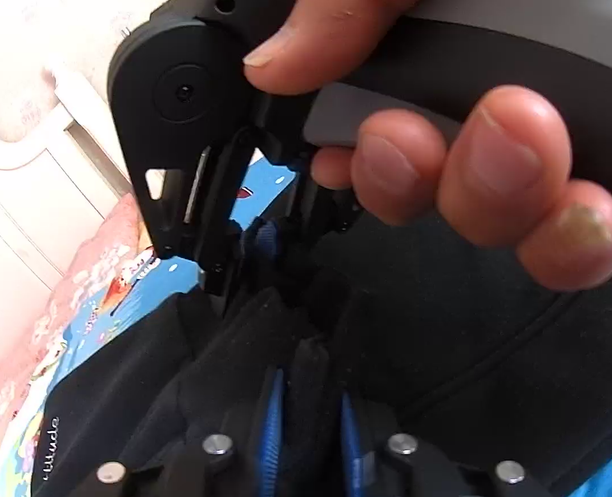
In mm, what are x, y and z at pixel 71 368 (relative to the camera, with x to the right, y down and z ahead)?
(-363, 171, 427)

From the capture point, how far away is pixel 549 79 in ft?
0.137

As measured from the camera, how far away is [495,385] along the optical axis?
0.338 ft

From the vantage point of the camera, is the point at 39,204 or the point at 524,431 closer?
the point at 524,431

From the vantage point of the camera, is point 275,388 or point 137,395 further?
point 137,395

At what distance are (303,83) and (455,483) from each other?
3.57 inches

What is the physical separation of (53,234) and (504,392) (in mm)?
1117

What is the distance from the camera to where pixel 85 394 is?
0.190 meters

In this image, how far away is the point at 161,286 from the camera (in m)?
0.397

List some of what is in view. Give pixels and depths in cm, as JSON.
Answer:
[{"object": "black pants", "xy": [486, 338], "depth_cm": 11.8}]

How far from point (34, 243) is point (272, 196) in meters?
0.897

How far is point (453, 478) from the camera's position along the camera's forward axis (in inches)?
2.27

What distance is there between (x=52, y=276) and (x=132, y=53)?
112.0 cm

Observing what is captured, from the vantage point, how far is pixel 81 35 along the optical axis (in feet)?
2.251

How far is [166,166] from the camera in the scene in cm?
10.8

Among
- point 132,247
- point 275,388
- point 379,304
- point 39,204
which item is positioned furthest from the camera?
point 39,204

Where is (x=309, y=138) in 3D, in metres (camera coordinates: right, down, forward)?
(0.001, -0.032, 0.099)

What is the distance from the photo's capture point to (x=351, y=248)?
19.6 centimetres
